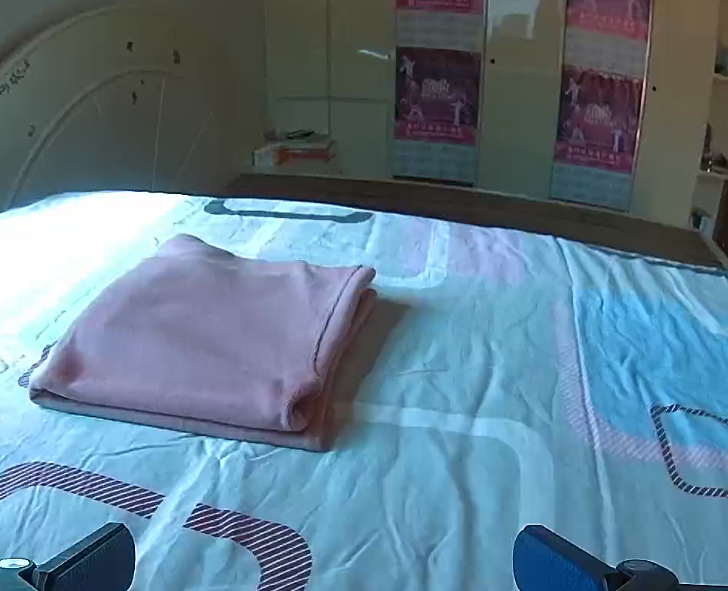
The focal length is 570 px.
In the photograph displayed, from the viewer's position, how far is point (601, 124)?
244.2 centimetres

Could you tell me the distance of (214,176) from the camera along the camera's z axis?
83.51 inches

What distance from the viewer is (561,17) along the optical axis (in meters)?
2.269

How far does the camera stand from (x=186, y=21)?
5.745 ft

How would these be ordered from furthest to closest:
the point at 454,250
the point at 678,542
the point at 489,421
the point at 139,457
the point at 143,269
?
1. the point at 454,250
2. the point at 143,269
3. the point at 489,421
4. the point at 139,457
5. the point at 678,542

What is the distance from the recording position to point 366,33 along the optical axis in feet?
8.132

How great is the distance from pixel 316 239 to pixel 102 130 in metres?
1.001

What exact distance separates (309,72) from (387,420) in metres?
2.484

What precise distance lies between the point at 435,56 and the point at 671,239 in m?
1.299

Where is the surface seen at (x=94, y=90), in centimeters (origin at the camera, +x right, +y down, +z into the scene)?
(-69.3, -57.0, 134.7)

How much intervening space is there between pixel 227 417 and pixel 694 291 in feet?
1.951

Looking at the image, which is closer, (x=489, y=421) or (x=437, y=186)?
(x=489, y=421)

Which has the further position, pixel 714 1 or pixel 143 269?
pixel 714 1

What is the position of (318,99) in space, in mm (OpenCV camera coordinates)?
(-206, -950, 2656)

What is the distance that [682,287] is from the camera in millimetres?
666

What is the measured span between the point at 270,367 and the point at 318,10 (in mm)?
2454

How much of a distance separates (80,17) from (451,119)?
5.731 ft

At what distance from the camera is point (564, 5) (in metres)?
2.243

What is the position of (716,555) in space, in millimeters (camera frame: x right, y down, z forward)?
(244, 163, 308)

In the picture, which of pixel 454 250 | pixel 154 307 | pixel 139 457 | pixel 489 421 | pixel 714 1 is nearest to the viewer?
pixel 139 457

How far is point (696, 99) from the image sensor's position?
2.283 m

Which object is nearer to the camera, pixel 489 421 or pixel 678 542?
pixel 678 542

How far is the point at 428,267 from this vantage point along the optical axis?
68.0 cm
